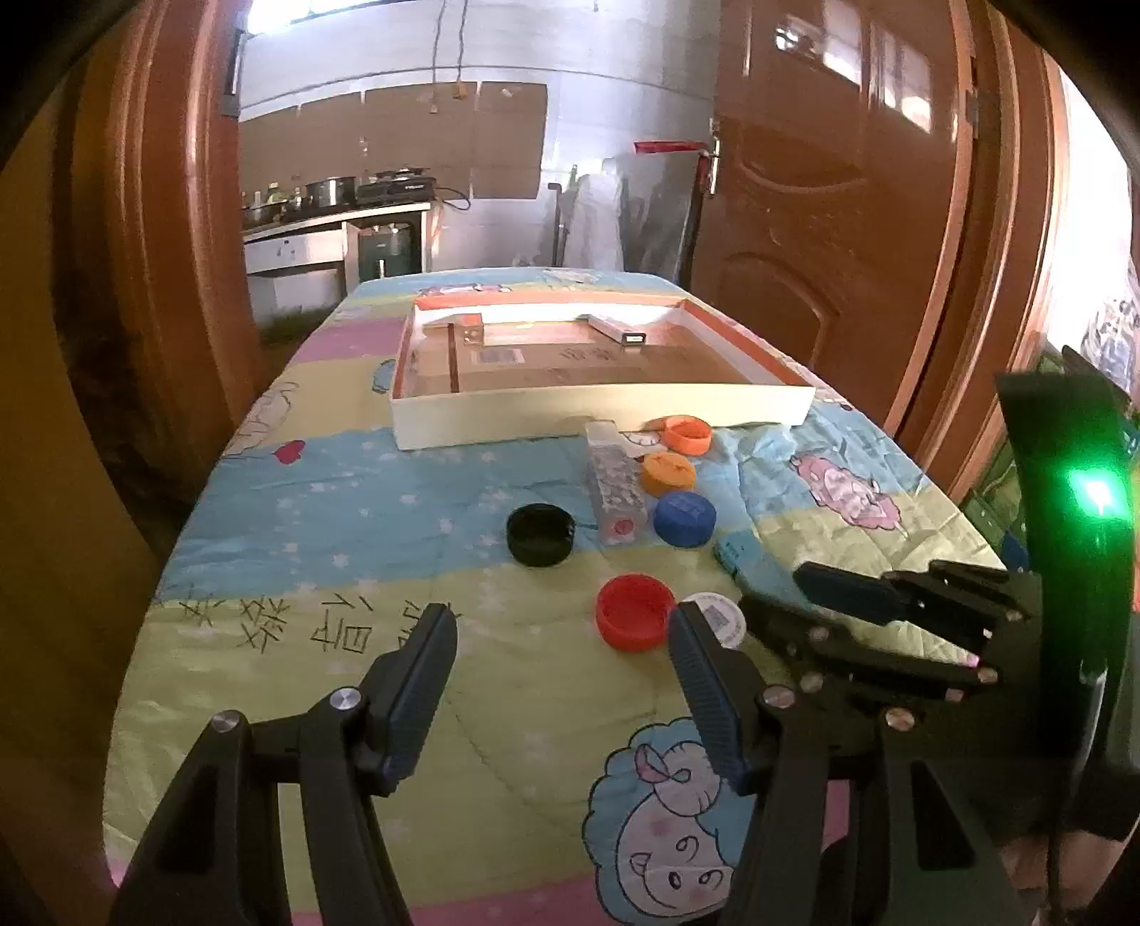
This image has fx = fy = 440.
**How wide is the black cap at (540, 532) from the gripper's point of view? (in cm) Return JSON.**
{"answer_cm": 2.9}

**What depth would a depth sensor at the camera report for the cartoon cloth at (563, 792)? (in cm) Return JSON.**
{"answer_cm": 11.4}

**Estimate the distance that separates the printed code at (489, 355) and the red plastic bottle cap at (631, 612). (in cm) Return JSON.**
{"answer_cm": 25.2}

**I'm trying to figure out if the printed code at (489, 355) or the red plastic bottle cap at (631, 612) is closer to the camera. Which? Return JSON.**
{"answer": "red plastic bottle cap"}

